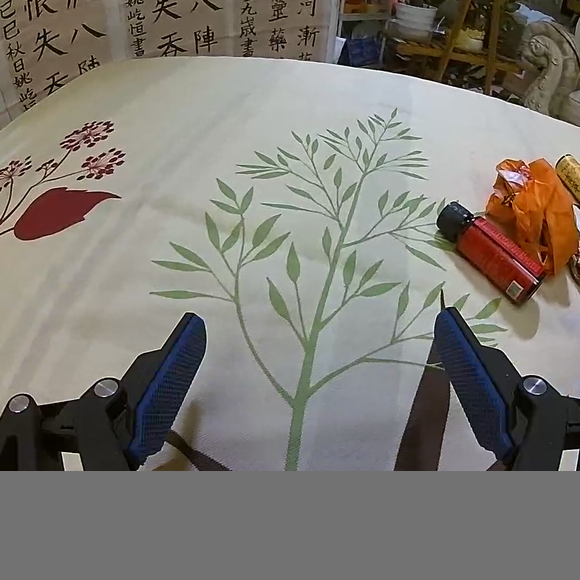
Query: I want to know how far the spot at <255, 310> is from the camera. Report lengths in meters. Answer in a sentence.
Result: Relative to the camera, the spot at <255, 310> sits at a depth of 0.153 meters.
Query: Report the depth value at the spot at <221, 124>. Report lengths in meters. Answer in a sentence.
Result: The spot at <221, 124> is at a depth of 0.273 meters.
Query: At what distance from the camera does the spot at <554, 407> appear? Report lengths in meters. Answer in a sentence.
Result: The depth of the spot at <554, 407> is 0.056 meters.
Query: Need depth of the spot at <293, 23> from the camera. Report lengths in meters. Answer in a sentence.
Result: The camera sees the spot at <293, 23> at a depth of 0.846 meters.
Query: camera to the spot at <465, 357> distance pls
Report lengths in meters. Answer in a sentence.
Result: Along the camera's viewing axis, the spot at <465, 357> is 0.086 meters out.
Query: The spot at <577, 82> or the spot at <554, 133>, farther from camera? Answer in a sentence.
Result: Between the spot at <577, 82> and the spot at <554, 133>, the greater distance from the camera belongs to the spot at <577, 82>.
